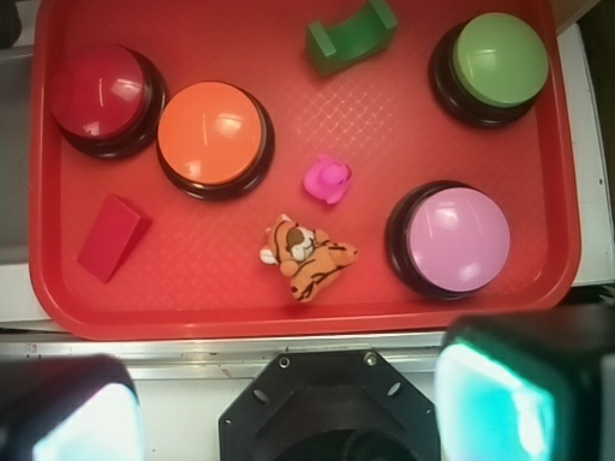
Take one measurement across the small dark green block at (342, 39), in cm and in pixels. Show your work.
True size ≈ 6.9 cm
Endpoints: (307, 55), (394, 17)
Apparent size = √((394 - 307)² + (55 - 17)²) = 95 px
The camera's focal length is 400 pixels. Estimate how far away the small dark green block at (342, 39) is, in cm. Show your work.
Distance from the camera = focal length × true size / apparent size = 400 × 6.9 / 95 = 29.1 cm
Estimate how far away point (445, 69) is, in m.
0.292
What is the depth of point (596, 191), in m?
0.313
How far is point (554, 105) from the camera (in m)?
0.300
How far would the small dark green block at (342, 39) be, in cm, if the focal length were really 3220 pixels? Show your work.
Distance from the camera = focal length × true size / apparent size = 3220 × 6.9 / 95 = 233.9 cm
